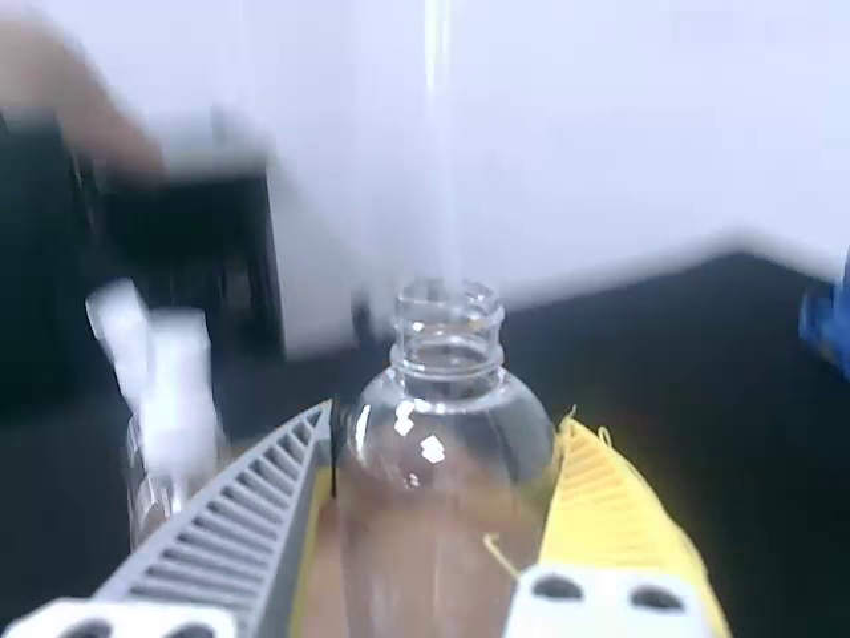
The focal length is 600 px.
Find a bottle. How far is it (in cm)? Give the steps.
Pixel: (449, 461)
Edge pixels: (339, 458), (559, 458)
Size in pixels = 559 - 339 = 220 px
Physical size ~ 4.2 cm
Distance from the camera = focal length * physical size / size in pixels = 600 * 4.2 / 220 = 11.5 cm
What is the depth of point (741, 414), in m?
0.46
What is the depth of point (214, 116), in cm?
163.4
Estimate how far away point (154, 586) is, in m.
0.08
